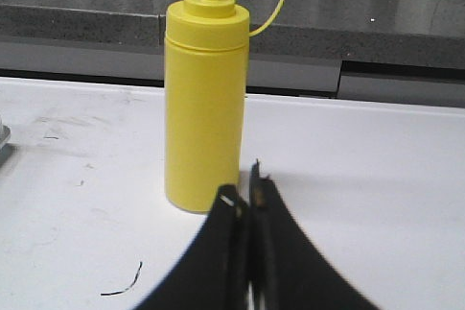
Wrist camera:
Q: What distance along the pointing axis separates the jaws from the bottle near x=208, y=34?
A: 21.2 cm from the fingertips.
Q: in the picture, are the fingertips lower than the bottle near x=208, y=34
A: Yes.
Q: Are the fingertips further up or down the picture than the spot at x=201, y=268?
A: The fingertips are further up in the picture.
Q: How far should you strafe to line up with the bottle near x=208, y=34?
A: That's 2.5 cm to the left.
